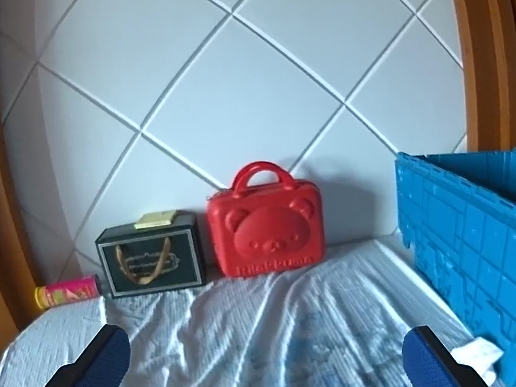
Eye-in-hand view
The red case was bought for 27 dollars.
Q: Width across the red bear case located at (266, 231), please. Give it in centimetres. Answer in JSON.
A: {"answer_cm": 28.9}
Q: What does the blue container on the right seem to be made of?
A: It seems to be made of hard plastic.
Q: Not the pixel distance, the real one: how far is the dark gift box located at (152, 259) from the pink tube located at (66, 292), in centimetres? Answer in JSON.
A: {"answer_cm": 29.1}
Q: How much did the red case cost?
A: 27 dollars
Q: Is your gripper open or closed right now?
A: It's open.
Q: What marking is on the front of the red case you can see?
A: It has a raised bear face with lettering beneath it.
